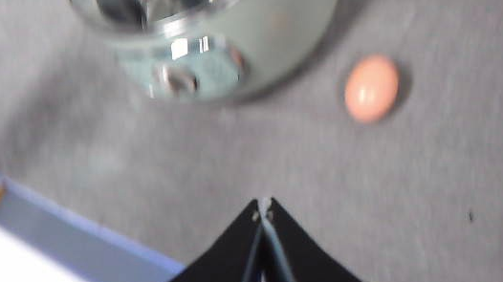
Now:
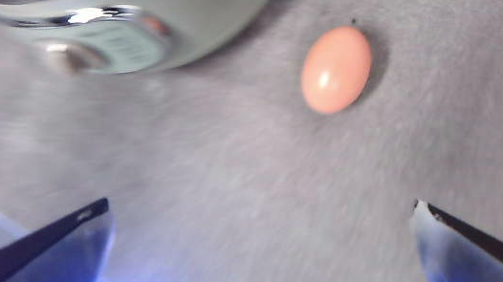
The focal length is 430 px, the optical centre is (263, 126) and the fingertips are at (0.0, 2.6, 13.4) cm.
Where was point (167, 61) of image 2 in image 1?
[241, 88]
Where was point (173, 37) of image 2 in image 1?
[247, 69]
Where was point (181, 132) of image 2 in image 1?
[247, 147]
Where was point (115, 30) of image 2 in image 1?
[206, 57]
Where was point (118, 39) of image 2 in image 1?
[208, 65]
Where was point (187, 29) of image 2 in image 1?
[258, 62]
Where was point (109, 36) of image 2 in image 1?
[202, 63]
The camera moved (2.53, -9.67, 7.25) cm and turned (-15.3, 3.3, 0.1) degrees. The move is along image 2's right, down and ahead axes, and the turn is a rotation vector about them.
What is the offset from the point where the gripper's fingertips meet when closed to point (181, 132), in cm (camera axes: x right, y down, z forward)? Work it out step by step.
In image 1: (247, 147)
Lens distortion: small
Without the rotation = (247, 147) rotated by (15.3, -3.3, -0.1) degrees = (221, 31)
Disparity in y = 31 - 132 = -101 px
Pixels from centre = 31 - 126 = -95 px
Depth = (focal length · move down - pixels from centre · move ahead) / disparity = (430 · (-9.67) - (-95) · 7.25) / (-101) = (-4158.1 - (-688.75)) / (-101) = -3469.35 / (-101) = 34.4 cm
Right of the camera = (x - centre x) · depth / focal length = (181 - 263) · 34.4 / 430 = -6.6 cm
Down from the camera = (y - centre y) · depth / focal length = (132 - 126) · 34.4 / 430 = 0.5 cm
From the fingertips = (right, down, depth) - fingertips = (-6.6, 0.5, 34.4) - (0.0, 2.6, 13.4) = (-6.6, -2.1, 21.0) cm
Is that point where the fingertips would close? no
